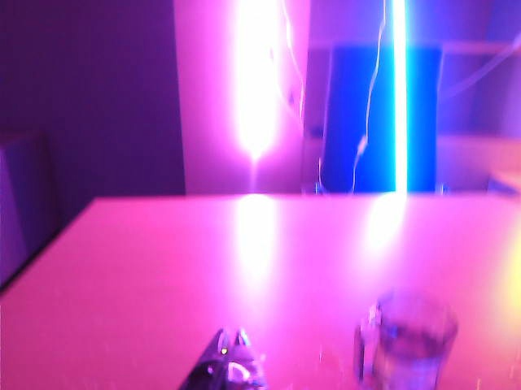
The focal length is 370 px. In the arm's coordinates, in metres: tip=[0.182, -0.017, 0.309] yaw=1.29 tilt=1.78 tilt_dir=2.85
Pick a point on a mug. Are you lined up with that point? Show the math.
Mug: pixel (405, 336)
Spot straight below the gripper: below the picture
Error right in the picture ≈ 0.154 m
Error up in the picture ≈ 0.250 m
Picture right, in the arm's axes = (cos(yaw), sin(yaw)) = (cos(1.29), sin(1.29)) = (0.277, 0.961)
Picture up, in the arm's axes = (-sin(yaw), cos(yaw)) = (-0.961, 0.277)
Move = error right · picture right + error up · picture up = 0.154 · (0.277, 0.961) + 0.250 · (-0.961, 0.277) = (-0.198, 0.217) m
New position = tip + move = (0.182, -0.017) + (-0.198, 0.217) = (-0.016, 0.200) m
Distance to move = √((-0.198)² + 0.217²) = 0.294 m
Lined up (within 0.02 m)? 0.294 ≥ 0.02, so no
